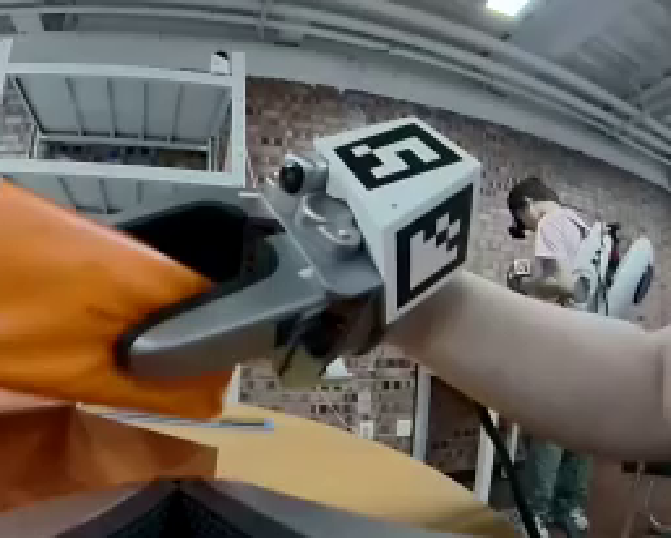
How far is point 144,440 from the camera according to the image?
0.161 m

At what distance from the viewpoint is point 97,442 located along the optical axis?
0.520 ft

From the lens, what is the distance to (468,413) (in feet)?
8.141

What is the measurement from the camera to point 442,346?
10.26 inches

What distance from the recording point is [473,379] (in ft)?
0.873

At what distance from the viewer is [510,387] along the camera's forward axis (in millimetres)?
262

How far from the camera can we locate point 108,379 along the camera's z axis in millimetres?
109

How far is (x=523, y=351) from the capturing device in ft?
0.861
